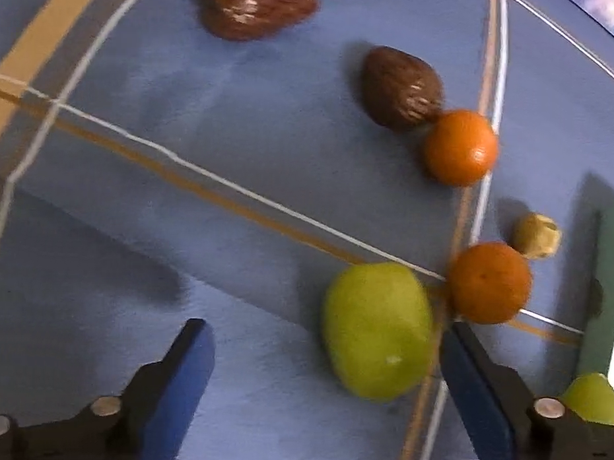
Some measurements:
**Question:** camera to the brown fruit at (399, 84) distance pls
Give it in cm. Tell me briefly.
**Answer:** I'd say 16.6 cm.

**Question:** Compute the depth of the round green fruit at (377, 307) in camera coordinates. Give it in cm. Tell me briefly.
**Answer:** 13.0 cm from the camera.

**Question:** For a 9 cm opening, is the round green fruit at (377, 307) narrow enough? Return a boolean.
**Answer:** True

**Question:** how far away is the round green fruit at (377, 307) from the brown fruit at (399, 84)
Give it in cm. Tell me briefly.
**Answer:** Around 9.5 cm.

